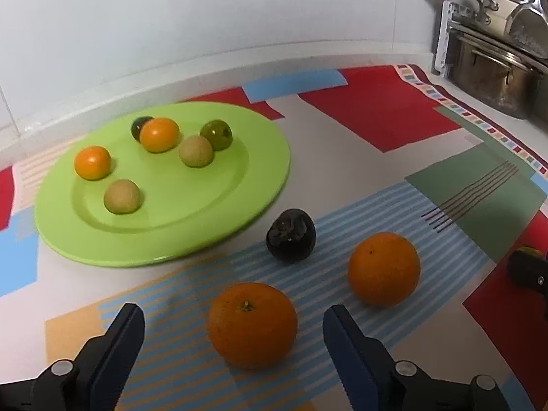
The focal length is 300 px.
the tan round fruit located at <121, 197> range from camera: 20.2 cm
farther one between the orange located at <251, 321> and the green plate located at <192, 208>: the green plate
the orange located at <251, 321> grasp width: 4.0 cm
